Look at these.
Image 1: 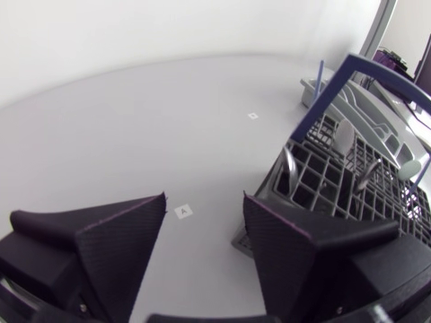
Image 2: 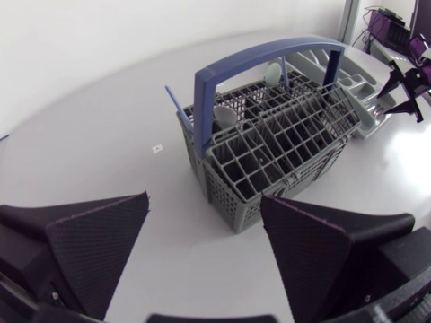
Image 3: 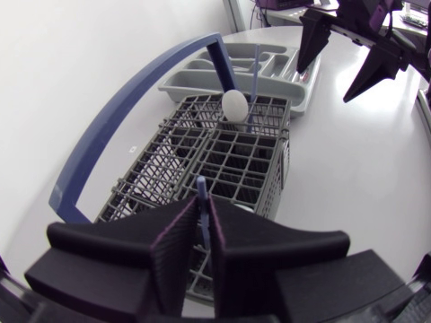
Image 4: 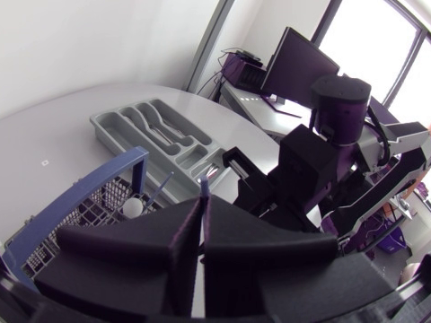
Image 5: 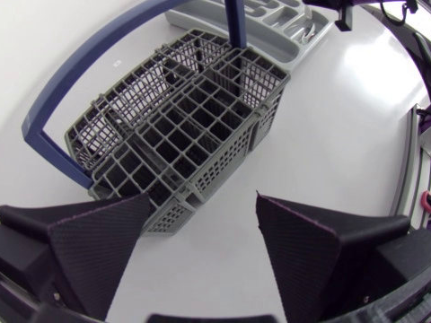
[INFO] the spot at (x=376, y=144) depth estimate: 280 mm
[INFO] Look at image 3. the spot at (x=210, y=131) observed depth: 213 mm
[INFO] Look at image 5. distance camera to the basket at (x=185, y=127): 185 mm
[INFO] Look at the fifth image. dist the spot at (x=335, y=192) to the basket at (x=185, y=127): 232 mm
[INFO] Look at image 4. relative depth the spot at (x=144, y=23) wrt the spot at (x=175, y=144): 144 mm
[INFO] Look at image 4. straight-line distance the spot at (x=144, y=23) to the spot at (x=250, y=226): 926 mm
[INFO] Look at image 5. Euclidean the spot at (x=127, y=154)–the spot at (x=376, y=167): 365 mm
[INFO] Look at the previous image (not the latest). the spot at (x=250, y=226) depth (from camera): 62 mm
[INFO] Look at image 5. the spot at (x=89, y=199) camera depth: 279 mm
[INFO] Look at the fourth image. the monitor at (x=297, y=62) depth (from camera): 1128 mm
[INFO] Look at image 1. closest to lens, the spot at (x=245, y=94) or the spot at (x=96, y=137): the spot at (x=96, y=137)
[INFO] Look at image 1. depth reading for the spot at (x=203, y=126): 334 mm
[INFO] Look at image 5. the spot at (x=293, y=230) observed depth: 66 mm
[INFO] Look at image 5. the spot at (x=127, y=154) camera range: 168 mm
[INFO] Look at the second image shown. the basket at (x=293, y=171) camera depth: 194 mm
